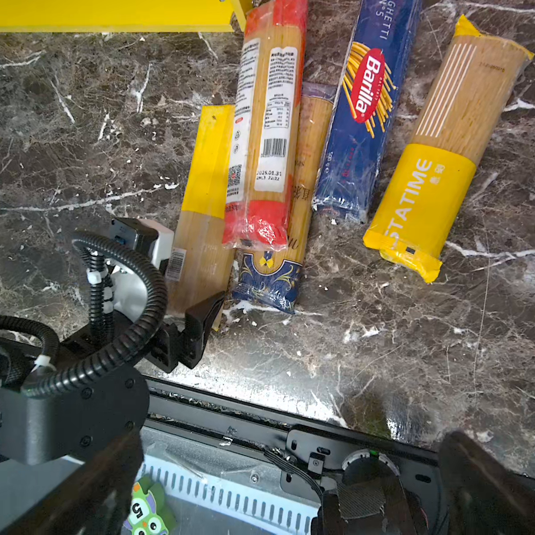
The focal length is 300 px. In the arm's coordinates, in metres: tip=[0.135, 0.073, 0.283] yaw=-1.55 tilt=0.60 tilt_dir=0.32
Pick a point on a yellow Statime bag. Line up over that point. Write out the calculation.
Yellow Statime bag: pixel (484, 63)
Going straight down, the gripper lands at: (330, 344)
Error right in the image ≈ 0.175 m
Error up in the image ≈ 0.293 m
Image right, in the arm's axes = (cos(yaw), sin(yaw)) = (cos(-1.55), sin(-1.55)) = (0.021, -1.000)
Image up, in the arm's axes = (-sin(yaw), cos(yaw)) = (1.000, 0.021)
Move = error right × image right + error up × image up = 0.175 × (0.021, -1.000) + 0.293 × (1.000, 0.021) = (0.297, -0.169) m
Target = tip + move = (0.135, 0.073) + (0.297, -0.169) = (0.432, -0.096) m
Length of the move = √(0.297² + (-0.169)²) = 0.342 m
Lined up already (within 0.02 m)? 0.342 ≥ 0.02, so no
